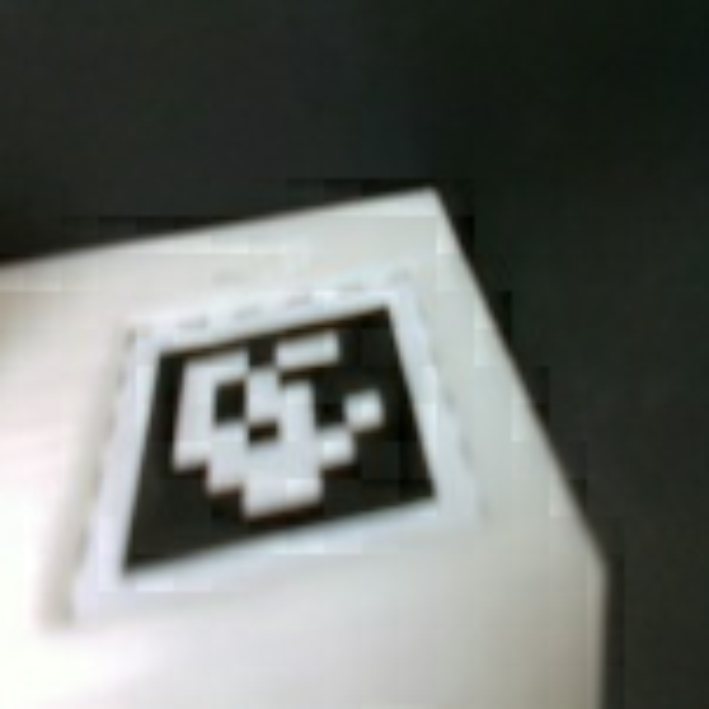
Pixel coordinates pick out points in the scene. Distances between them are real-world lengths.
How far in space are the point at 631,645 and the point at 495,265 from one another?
38 millimetres

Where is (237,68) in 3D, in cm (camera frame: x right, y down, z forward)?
(-1.2, -1.7, 7.7)

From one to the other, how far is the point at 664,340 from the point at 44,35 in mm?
73

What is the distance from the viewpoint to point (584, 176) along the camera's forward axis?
85 mm

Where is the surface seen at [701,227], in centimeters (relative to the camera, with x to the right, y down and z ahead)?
(4.2, -0.9, 8.8)

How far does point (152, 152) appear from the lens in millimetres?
78

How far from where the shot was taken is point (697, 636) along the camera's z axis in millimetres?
102

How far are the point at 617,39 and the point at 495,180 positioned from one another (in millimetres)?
16

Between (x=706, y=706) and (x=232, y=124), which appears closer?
(x=232, y=124)

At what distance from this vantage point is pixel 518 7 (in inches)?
3.12

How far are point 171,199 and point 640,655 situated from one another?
0.232 feet

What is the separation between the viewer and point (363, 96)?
0.260 feet

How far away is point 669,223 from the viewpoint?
0.088m

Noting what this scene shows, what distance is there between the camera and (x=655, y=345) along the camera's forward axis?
91 millimetres

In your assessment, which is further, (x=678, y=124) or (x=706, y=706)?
(x=706, y=706)

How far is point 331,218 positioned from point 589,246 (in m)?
0.031

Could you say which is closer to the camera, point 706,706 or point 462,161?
point 462,161

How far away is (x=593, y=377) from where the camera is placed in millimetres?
91

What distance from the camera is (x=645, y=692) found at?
0.338ft

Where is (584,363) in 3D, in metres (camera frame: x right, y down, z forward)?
(0.028, 0.001, 0.090)
